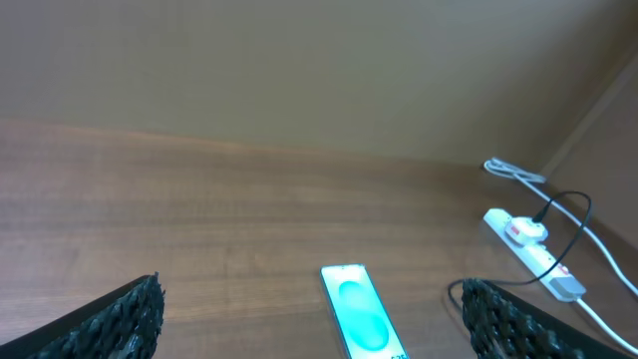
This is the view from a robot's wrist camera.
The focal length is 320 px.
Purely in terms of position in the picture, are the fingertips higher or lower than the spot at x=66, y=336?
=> Higher.
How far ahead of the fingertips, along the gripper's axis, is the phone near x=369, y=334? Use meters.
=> About 0.187 m.
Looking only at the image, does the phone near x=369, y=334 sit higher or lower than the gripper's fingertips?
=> Lower.
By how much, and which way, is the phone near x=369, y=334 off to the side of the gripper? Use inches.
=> 2.3 in to the right.
